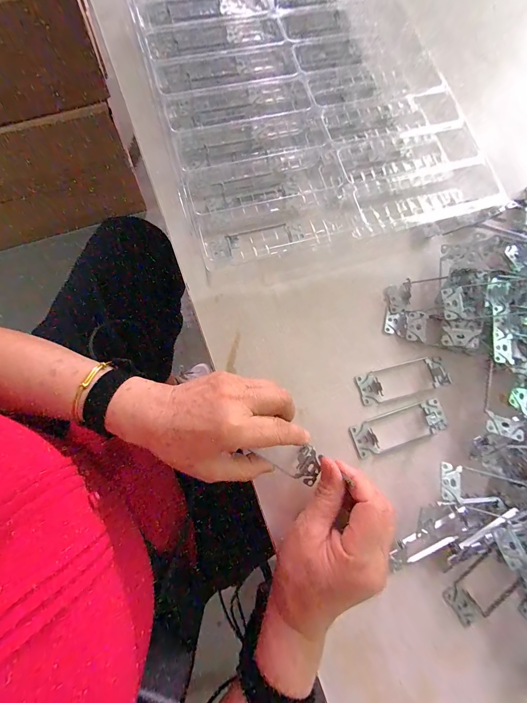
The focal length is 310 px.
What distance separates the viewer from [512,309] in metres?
0.343

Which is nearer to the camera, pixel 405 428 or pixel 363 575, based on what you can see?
pixel 363 575

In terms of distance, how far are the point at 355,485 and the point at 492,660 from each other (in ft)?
0.730

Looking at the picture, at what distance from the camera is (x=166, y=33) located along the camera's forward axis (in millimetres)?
350

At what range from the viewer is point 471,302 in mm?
354

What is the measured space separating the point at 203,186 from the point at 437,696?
546 millimetres

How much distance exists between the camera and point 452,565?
324 millimetres

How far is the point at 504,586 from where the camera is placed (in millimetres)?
324

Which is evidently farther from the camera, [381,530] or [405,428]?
[405,428]

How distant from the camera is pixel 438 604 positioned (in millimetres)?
320

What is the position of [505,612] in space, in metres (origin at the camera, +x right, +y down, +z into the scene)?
(0.226, 0.245, 0.319)

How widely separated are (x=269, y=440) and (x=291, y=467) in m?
0.087

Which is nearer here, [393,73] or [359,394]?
[359,394]

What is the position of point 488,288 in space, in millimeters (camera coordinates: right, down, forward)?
(241, -70, 347)

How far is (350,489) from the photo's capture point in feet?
0.878

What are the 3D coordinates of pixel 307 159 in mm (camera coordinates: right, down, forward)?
(50, -226, 355)

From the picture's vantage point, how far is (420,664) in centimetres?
30.9

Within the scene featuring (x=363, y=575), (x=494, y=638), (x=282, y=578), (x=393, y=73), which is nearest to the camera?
(x=363, y=575)

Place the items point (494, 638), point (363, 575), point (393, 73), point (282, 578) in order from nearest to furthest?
point (363, 575) → point (282, 578) → point (494, 638) → point (393, 73)

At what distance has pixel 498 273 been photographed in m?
0.348

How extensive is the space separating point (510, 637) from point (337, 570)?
21.1 centimetres

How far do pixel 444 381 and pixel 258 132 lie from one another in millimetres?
355

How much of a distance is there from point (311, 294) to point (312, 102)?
0.219 m
